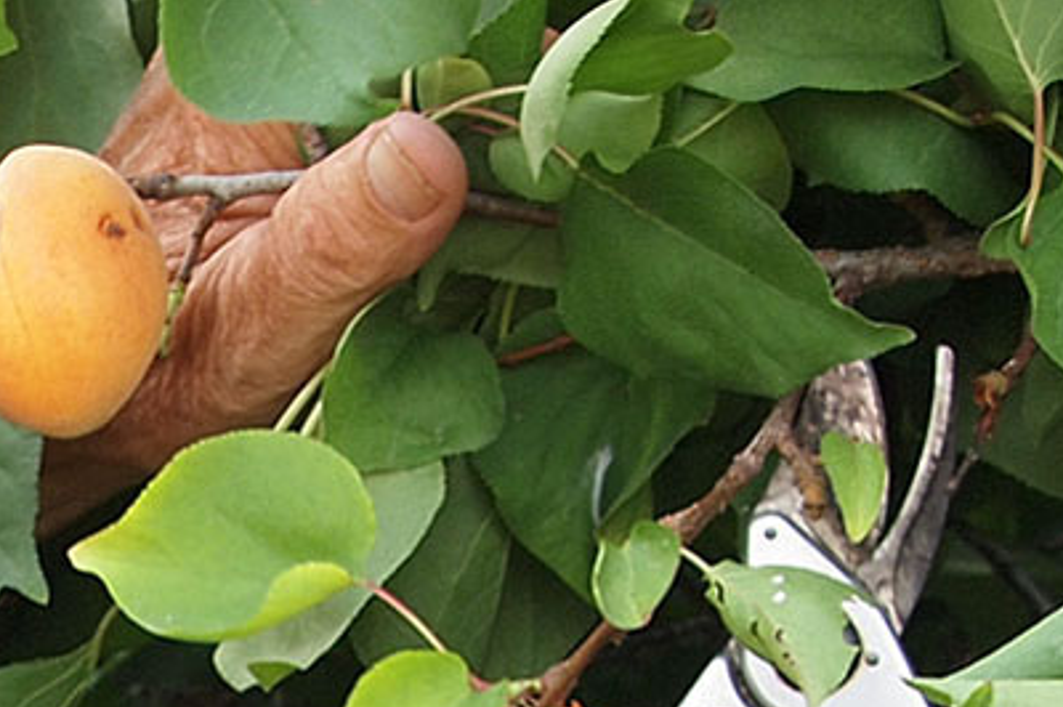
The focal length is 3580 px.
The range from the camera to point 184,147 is 719 mm.
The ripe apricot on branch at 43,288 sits 597 mm from the camera.
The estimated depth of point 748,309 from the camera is 604 mm.
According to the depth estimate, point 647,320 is 615 mm from the camera.
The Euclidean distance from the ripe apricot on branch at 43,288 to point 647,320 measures 103 mm.
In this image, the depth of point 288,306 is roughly 643 mm.
